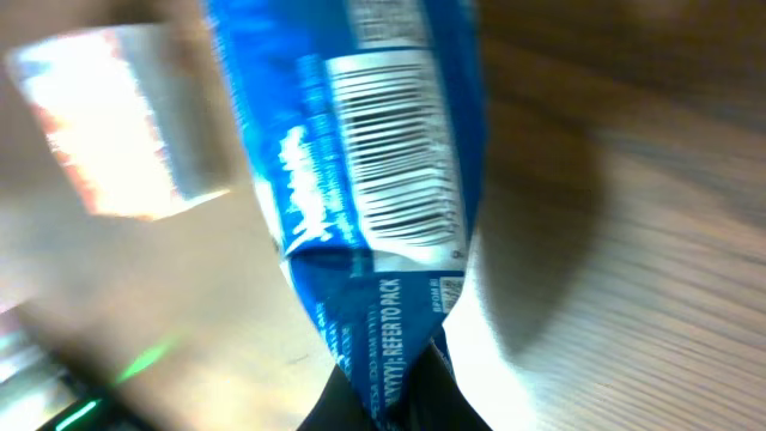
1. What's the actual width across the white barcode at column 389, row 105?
17 mm
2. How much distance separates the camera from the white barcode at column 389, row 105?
61 mm
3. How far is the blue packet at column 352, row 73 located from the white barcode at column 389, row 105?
7 mm
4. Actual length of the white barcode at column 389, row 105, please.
34 mm
